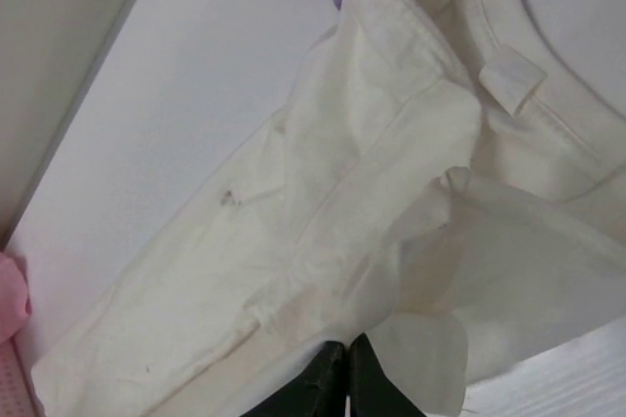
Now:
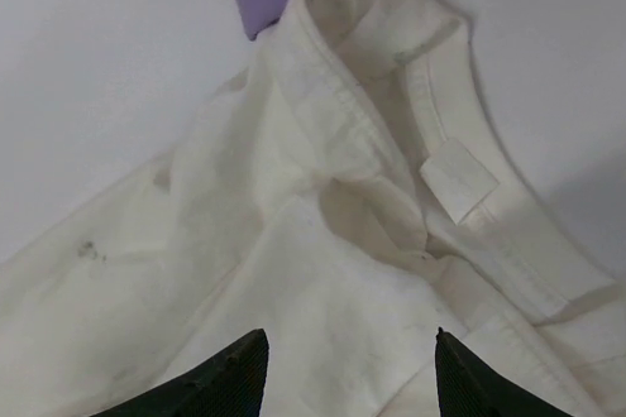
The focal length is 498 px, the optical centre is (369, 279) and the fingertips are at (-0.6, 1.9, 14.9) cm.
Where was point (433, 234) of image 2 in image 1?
[492, 128]
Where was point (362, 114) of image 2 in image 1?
[424, 30]
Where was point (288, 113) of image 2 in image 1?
[368, 44]
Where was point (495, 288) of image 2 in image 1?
[549, 161]
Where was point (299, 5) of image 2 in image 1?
out of view
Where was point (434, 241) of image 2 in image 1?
[494, 134]
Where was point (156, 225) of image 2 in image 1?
[277, 164]
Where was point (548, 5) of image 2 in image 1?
out of view
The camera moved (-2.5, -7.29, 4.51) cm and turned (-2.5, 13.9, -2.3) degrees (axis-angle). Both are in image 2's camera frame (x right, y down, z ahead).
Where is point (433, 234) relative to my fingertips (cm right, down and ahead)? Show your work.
In image 1: (492, 128)
Lens distortion: small
Without the rotation = (492, 128) rotated by (2.5, -13.9, 2.3) degrees = (376, 112)
Disparity in y = 112 - 234 = -122 px
Pixels from centre = 112 - 279 = -167 px
Depth = (focal length * move down - pixels from centre * move ahead) / disparity = (498 * (-7.29) - (-167) * 4.51) / (-122) = (-3630.42 - (-753.17)) / (-122) = -2877.25 / (-122) = 23.6 cm
Right of the camera = (x - centre x) * depth / focal length = (433 - 369) * 23.6 / 498 = 3.0 cm
Down from the camera = (y - centre y) * depth / focal length = (234 - 279) * 23.6 / 498 = -2.1 cm
Offset = (right, down, depth) - fingertips = (3.0, -2.1, 23.6) - (-0.6, 1.9, 14.9) = (3.6, -4.0, 8.7) cm
Between the fingers? no
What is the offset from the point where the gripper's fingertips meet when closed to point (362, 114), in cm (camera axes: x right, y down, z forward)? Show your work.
In image 1: (424, 30)
Lens distortion: small
Without the rotation = (424, 30) rotated by (2.5, -13.9, 2.3) degrees = (313, 2)
Disparity in y = 2 - 114 = -112 px
Pixels from centre = 2 - 279 = -277 px
Depth = (focal length * move down - pixels from centre * move ahead) / disparity = (498 * (-7.29) - (-277) * 4.51) / (-112) = (-3630.42 - (-1249.27)) / (-112) = -2381.15 / (-112) = 21.3 cm
Right of the camera = (x - centre x) * depth / focal length = (362 - 369) * 21.3 / 498 = -0.3 cm
Down from the camera = (y - centre y) * depth / focal length = (114 - 279) * 21.3 / 498 = -7.1 cm
Offset = (right, down, depth) - fingertips = (-0.3, -7.1, 21.3) - (-0.6, 1.9, 14.9) = (0.3, -9.0, 6.4) cm
Between the fingers? no
